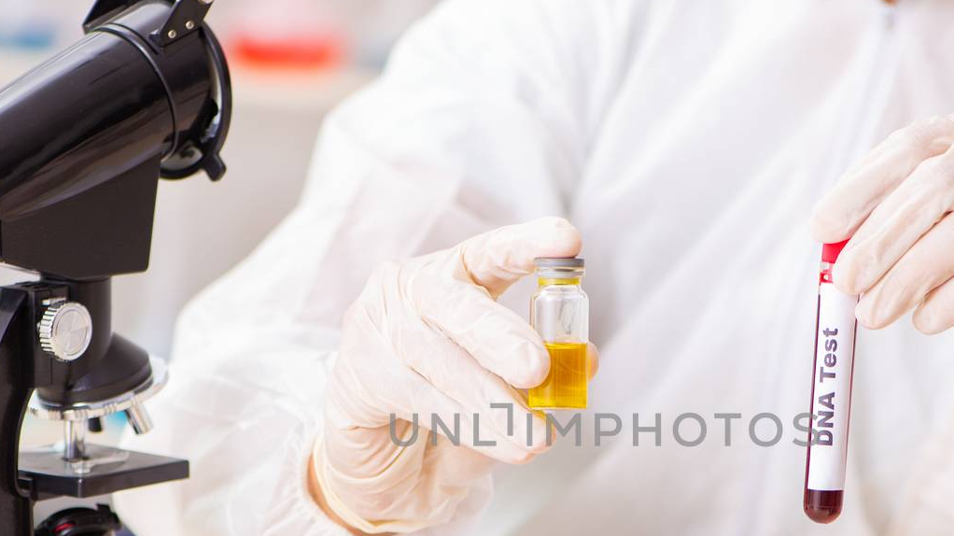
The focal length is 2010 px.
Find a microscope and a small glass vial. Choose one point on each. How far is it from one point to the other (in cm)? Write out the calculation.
Microscope: pixel (63, 345), depth ≈ 81.1 cm
Small glass vial: pixel (561, 334), depth ≈ 80.5 cm
Offset in the image plane ≈ 20.1 cm
Depth offset = 81.1 - 80.5 = 0.6 cm
Distance = √(offset in the image plane² + depth offset²) = √(20.1² + 0.6²) = 20.1 cm
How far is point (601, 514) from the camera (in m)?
1.090
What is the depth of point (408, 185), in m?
1.024
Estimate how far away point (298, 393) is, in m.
0.941
